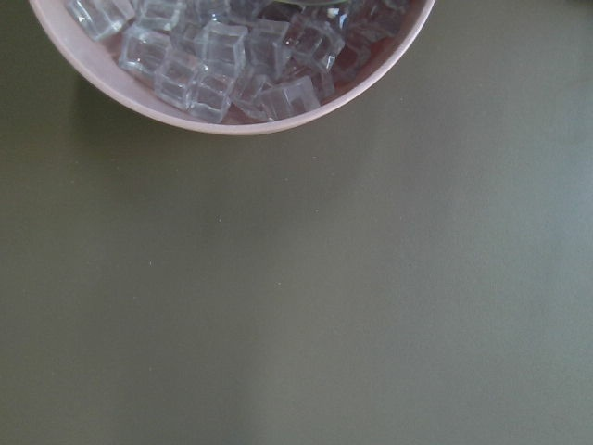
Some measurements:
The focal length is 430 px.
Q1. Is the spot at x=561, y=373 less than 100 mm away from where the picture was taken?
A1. No.

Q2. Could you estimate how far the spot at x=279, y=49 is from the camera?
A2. It's about 23.3 cm away.

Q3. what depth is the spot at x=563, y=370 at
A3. That's 28.9 cm.

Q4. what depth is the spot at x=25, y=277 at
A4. Roughly 28.5 cm.

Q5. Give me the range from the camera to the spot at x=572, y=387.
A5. It's roughly 28.9 cm from the lens.

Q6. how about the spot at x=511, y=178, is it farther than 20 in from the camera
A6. No.

